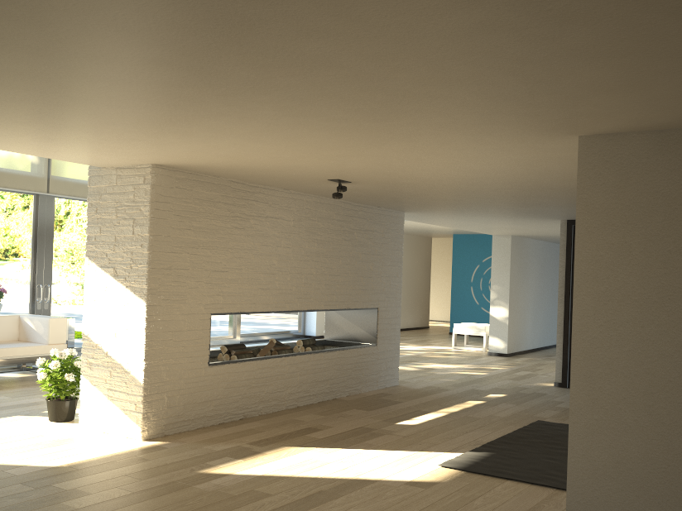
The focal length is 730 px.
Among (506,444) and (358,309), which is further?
(358,309)

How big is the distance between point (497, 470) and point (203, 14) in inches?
138

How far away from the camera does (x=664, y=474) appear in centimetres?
338

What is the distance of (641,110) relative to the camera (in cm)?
309

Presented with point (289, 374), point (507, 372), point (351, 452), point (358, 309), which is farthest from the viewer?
point (507, 372)

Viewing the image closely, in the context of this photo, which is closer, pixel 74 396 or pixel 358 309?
pixel 74 396

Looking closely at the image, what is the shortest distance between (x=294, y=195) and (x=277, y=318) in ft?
22.8

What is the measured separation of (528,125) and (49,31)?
213 centimetres

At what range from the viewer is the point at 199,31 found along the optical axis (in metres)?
2.28

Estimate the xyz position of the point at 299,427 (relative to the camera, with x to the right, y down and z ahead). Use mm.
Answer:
(-331, 1362, 5790)

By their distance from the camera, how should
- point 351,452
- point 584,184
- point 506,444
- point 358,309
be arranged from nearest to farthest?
point 584,184, point 351,452, point 506,444, point 358,309

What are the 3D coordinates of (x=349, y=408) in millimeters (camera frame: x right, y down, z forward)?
(80, 1401, 6703)

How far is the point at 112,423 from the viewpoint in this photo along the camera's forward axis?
530cm

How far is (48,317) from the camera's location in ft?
25.5

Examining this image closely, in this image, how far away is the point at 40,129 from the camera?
402cm

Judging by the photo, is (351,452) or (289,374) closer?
(351,452)

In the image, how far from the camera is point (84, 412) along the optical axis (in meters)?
5.47

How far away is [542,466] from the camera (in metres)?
4.76

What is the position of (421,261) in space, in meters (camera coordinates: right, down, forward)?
(1.90, 0.15, 17.32)

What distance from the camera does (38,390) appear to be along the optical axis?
23.1 feet

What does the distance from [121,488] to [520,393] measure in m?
5.01

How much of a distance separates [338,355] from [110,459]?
2969 mm

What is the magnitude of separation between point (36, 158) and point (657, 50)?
8.09 metres
